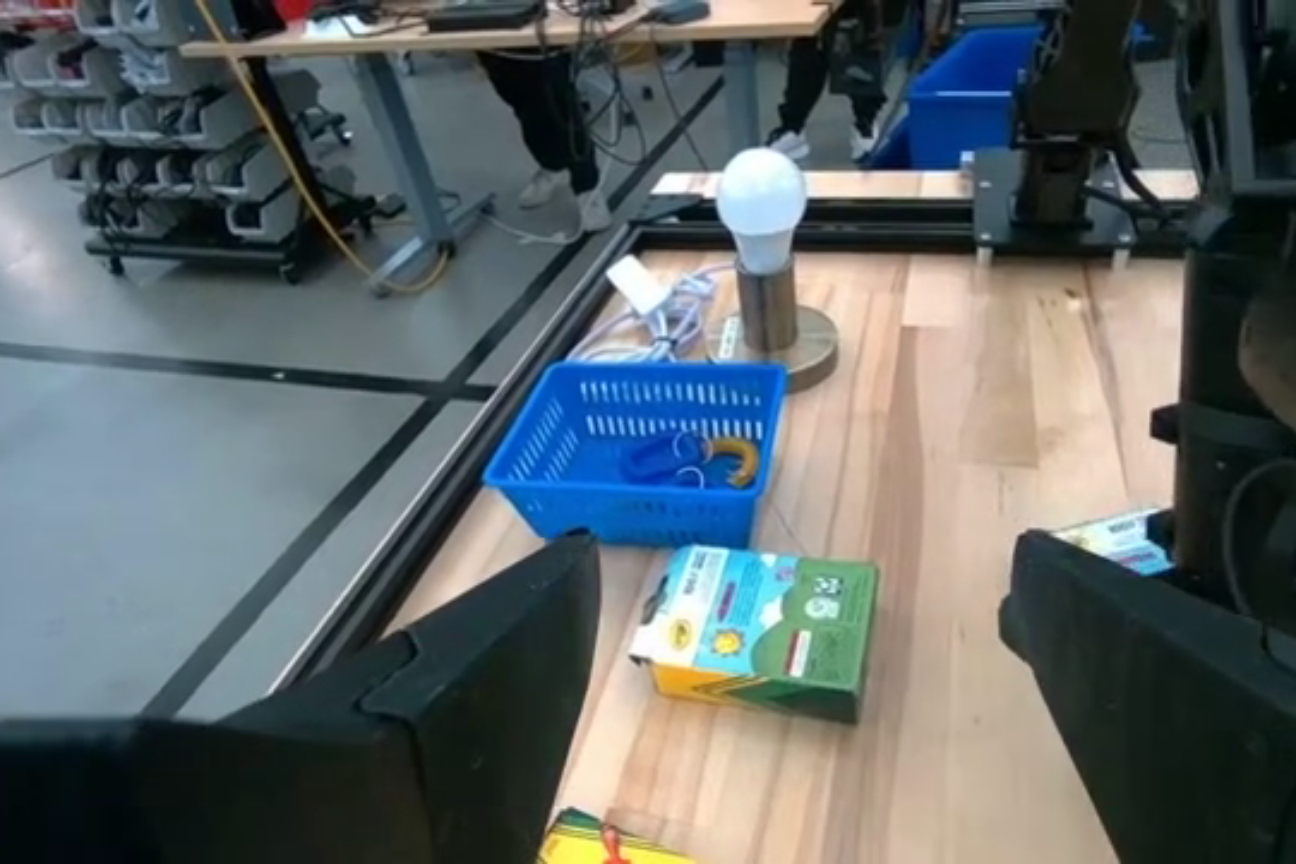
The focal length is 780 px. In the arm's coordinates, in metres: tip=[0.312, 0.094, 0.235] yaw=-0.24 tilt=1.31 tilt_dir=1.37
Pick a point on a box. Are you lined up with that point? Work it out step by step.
Box: pixel (754, 622)
Spot straight below the gripper: below the image
Offset right in the image ≈ -0.035 m
Offset up in the image ≈ 0.168 m
Image right, in the arm's axes = (cos(yaw), sin(yaw)) = (cos(-0.24), sin(-0.24)) = (0.971, -0.238)
Image up, in the arm's axes = (-sin(yaw), cos(yaw)) = (0.238, 0.971)
Move = offset right × image right + offset up × image up = -0.035 × (0.971, -0.238) + 0.168 × (0.238, 0.971) = (0.006, 0.171) m
New position = tip + move = (0.312, 0.094) + (0.006, 0.171) = (0.318, 0.265) m
Distance to move = √(0.006² + 0.171²) = 0.171 m
Lined up (within 0.02 m)? 0.171 ≥ 0.02, so no
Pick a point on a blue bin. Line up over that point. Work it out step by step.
Blue bin: pixel (601, 406)
Spot straight below the gripper: below the image
Offset right in the image ≈ -0.132 m
Offset up in the image ≈ 0.346 m
Image right, in the arm's axes = (cos(yaw), sin(yaw)) = (cos(-0.24), sin(-0.24)) = (0.971, -0.238)
Image up, in the arm's axes = (-sin(yaw), cos(yaw)) = (0.238, 0.971)
Move = offset right × image right + offset up × image up = -0.132 × (0.971, -0.238) + 0.346 × (0.238, 0.971) = (-0.046, 0.367) m
New position = tip + move = (0.312, 0.094) + (-0.046, 0.367) = (0.266, 0.461) m
Distance to move = √((-0.046)² + 0.367²) = 0.370 m
Lined up before the move (within 0.02 m)? 0.370 ≥ 0.02, so no
